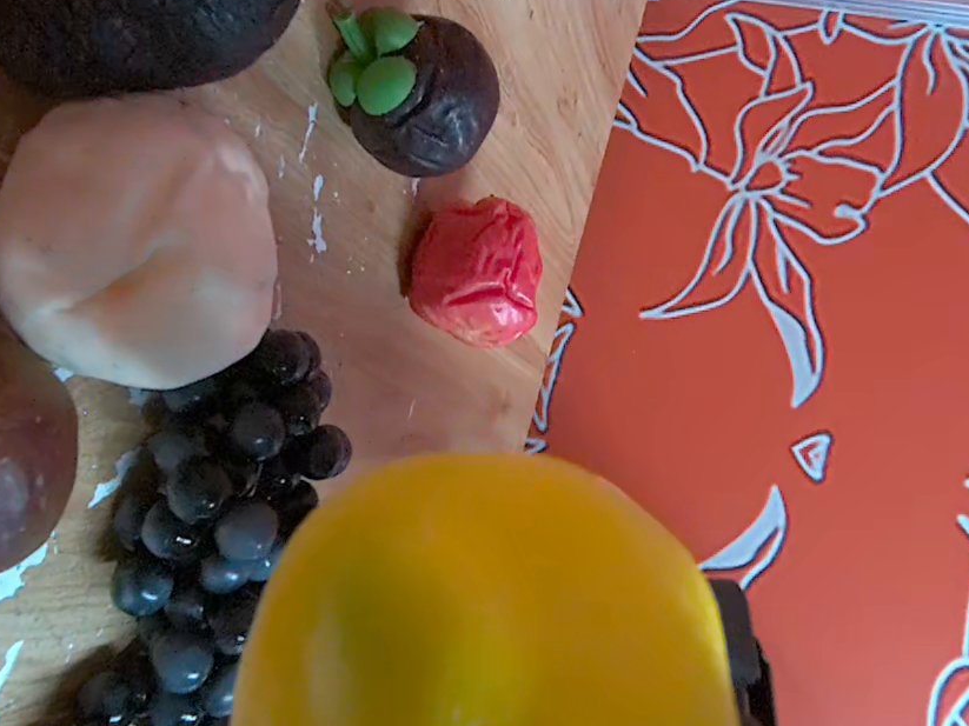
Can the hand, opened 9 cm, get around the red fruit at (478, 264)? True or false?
True.

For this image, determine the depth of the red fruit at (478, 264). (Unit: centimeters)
39.4 cm.

